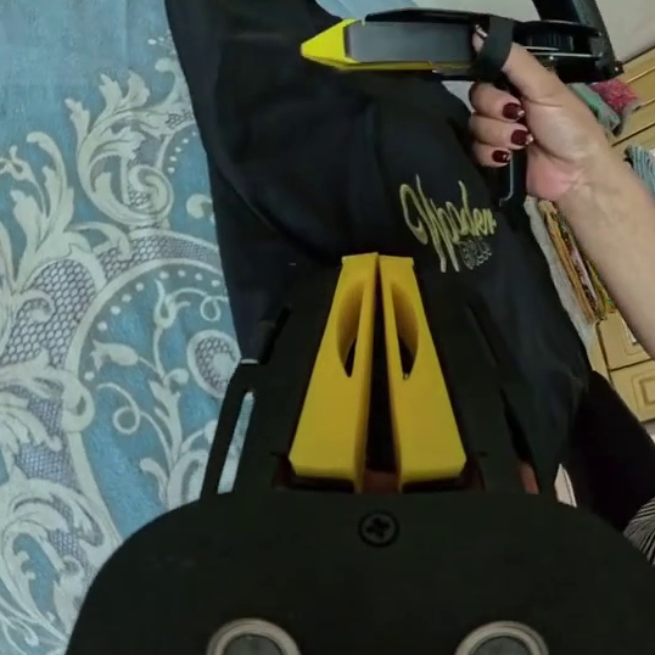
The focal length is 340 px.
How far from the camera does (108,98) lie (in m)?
0.19

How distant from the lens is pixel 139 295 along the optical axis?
0.19 m

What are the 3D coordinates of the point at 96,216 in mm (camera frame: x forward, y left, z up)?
(180, 146, 62)

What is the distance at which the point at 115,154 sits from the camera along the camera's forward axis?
0.630 feet

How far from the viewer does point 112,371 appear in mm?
172

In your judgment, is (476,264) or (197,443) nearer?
(197,443)

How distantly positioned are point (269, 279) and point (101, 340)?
11.7 cm

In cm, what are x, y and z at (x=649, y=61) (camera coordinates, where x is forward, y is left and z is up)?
(113.7, -217.7, 174.0)

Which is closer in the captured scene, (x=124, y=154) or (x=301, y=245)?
(x=124, y=154)

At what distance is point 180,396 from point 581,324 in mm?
1093

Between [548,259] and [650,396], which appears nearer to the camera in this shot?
[548,259]

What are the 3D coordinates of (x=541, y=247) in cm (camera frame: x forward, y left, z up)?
(82.2, -60.2, 21.1)

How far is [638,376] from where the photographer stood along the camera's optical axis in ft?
6.24

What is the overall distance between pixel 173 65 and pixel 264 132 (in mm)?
109

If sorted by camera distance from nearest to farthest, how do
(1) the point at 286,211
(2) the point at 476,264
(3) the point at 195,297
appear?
(3) the point at 195,297, (1) the point at 286,211, (2) the point at 476,264

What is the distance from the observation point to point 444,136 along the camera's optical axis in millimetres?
554

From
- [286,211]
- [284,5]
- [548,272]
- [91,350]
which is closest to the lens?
[91,350]

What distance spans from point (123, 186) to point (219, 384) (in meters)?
0.14

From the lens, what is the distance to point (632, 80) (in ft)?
4.25

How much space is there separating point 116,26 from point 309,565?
37.8cm

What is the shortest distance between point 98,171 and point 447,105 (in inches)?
28.04

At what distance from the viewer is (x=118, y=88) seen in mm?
195

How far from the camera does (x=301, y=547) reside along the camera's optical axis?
0.05 metres
